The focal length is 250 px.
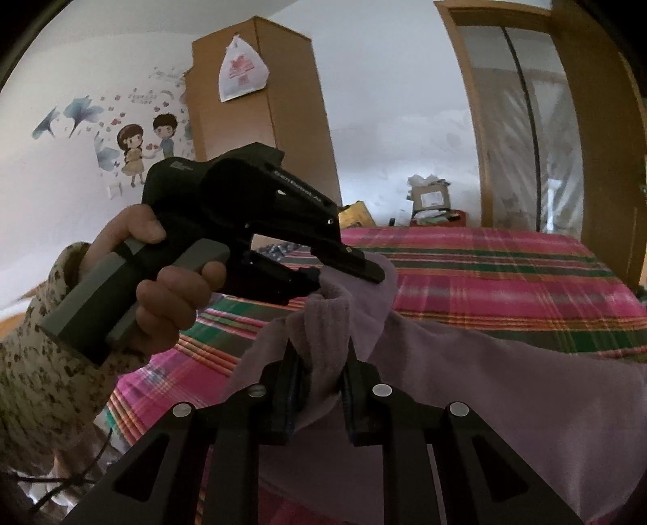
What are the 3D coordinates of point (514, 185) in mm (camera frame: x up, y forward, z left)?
(608, 1200, -1270)

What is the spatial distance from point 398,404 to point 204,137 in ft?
4.839

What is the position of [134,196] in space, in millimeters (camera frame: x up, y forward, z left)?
(526, 1203, 1204)

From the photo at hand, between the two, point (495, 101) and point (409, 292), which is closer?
point (409, 292)

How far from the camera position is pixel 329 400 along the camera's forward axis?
9.6cm

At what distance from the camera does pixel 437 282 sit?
0.343 meters

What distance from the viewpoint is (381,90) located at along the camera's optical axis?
119.4 cm

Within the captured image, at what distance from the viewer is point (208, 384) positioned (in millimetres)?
229

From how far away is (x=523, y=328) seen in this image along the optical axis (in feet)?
0.677

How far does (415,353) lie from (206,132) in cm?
142.8

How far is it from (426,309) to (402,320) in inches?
2.76

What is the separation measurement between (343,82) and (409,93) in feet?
1.505

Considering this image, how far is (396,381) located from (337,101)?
1.745m

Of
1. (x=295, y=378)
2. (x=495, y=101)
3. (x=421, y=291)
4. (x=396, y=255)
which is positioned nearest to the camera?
(x=295, y=378)

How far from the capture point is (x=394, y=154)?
1354 millimetres

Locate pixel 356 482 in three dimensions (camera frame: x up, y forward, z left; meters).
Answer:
(-0.127, 0.115, -0.021)

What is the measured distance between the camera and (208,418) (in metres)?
0.066

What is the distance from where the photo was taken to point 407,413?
6.5 centimetres

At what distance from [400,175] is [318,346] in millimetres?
1534

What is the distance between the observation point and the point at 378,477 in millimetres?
115

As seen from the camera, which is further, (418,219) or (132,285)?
(418,219)

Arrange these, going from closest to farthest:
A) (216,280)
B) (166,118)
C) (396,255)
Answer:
(216,280) < (396,255) < (166,118)

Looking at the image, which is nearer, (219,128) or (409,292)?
(409,292)
